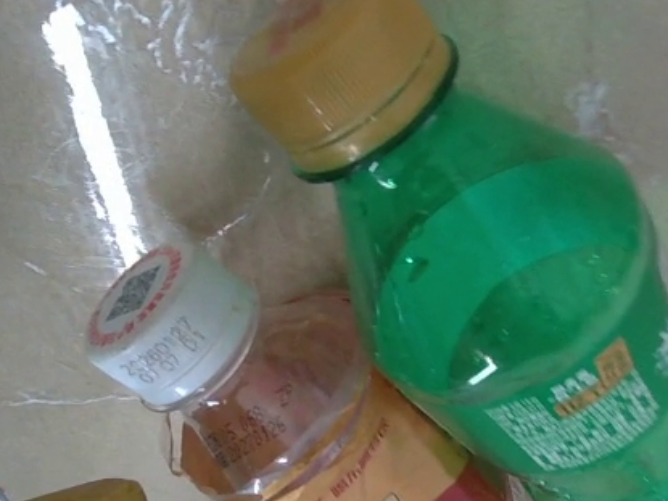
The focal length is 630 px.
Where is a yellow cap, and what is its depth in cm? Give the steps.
Location: (345, 66)
Edge pixels: (268, 131), (421, 6)
Apparent size = √((421 − 268)² + (131 − 6)²) = 198 px
True size ≈ 2.8 cm
Distance from the camera = focal length × true size ÷ apparent size = 630 × 2.8 ÷ 198 = 8.9 cm
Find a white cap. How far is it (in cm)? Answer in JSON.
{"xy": [171, 326], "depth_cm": 11.5}
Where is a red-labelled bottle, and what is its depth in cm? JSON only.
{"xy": [358, 493], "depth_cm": 13.4}
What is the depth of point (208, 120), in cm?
13.1
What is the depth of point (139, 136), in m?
0.131
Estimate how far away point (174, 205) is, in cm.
14.3
